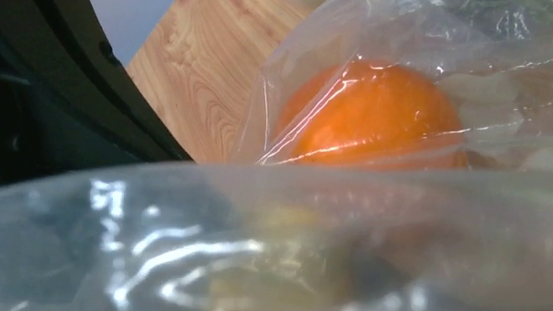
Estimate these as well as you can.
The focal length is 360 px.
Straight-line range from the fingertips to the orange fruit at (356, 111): 7cm.
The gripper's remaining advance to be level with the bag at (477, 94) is 7cm.
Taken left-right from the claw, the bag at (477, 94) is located 10cm right.
